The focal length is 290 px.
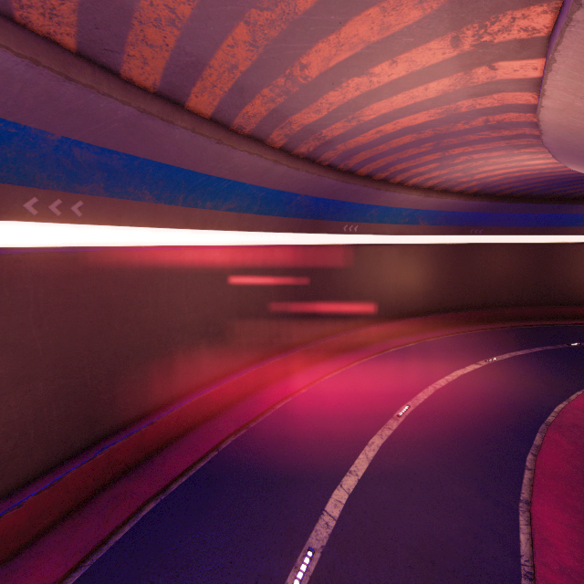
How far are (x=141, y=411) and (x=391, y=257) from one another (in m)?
20.2

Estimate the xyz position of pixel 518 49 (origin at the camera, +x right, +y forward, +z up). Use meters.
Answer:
(4.57, 5.88, 4.88)

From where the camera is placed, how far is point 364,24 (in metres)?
5.64

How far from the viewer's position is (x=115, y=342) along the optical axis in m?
9.99

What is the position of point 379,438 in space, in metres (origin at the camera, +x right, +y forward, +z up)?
(3.57, 11.96, -6.00)

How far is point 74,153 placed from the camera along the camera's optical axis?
736 centimetres

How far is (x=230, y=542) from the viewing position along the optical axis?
25.7 ft

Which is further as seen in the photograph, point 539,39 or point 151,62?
point 151,62

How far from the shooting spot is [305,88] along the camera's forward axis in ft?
26.1

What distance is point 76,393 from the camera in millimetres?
9039

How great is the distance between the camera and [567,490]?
9234mm

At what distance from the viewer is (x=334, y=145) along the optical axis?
1216 centimetres

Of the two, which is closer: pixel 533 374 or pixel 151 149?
pixel 151 149

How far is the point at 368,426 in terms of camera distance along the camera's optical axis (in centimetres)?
1274

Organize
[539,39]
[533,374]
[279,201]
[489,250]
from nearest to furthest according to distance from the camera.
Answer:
[539,39]
[279,201]
[533,374]
[489,250]

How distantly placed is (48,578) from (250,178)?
43.1 ft

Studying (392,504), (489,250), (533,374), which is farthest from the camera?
(489,250)

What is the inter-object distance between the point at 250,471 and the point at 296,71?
12230 mm

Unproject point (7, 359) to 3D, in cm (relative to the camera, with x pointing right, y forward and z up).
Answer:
(-730, 750, -175)

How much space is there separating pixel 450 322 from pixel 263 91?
86.1 feet

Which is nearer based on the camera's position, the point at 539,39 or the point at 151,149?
the point at 539,39

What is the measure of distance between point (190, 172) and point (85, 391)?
26.1 ft

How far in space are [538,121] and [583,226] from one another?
2968 cm
